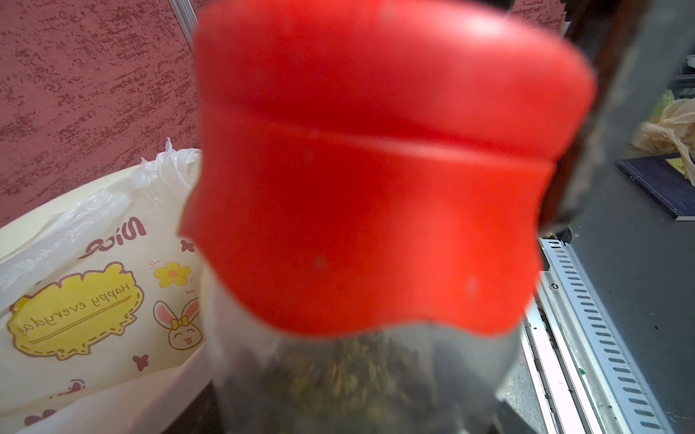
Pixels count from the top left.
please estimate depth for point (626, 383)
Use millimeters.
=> 318 mm.
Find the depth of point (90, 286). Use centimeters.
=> 23.6 cm.
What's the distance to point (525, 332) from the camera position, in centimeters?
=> 37.7 cm.
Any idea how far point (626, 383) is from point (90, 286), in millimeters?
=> 636 mm.
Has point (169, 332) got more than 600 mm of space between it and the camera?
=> No.
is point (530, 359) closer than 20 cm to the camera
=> No.
